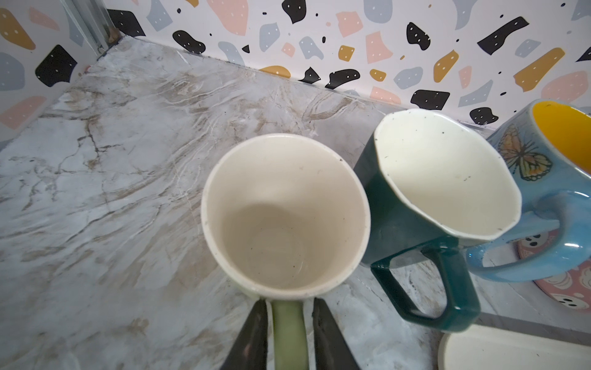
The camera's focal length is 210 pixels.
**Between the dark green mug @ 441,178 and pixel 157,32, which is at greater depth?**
Of the dark green mug @ 441,178 and pixel 157,32, the one farther from the camera is pixel 157,32.

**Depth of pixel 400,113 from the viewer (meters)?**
The depth of pixel 400,113 is 0.132 meters.

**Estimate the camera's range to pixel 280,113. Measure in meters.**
The camera is separated from pixel 280,113 by 0.279 meters.

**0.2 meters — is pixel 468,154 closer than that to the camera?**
yes

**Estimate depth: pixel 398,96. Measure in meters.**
Pixel 398,96 sits 0.349 meters from the camera.

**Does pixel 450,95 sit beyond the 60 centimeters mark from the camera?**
no

